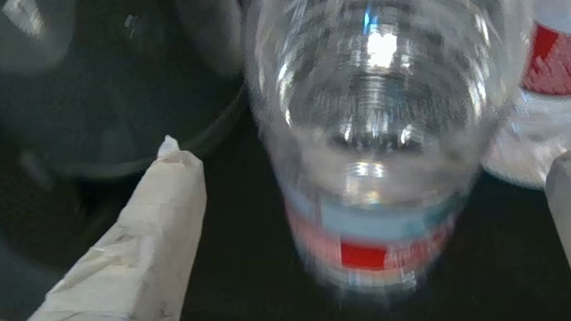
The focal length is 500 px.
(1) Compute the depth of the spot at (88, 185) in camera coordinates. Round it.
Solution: 27 centimeters
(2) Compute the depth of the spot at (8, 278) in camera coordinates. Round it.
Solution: 26 centimeters
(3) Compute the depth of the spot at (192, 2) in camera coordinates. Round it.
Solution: 22 centimeters
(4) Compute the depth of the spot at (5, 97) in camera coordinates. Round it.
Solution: 21 centimeters
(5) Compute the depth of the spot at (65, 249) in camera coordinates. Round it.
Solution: 26 centimeters
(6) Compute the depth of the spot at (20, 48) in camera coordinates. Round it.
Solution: 19 centimeters
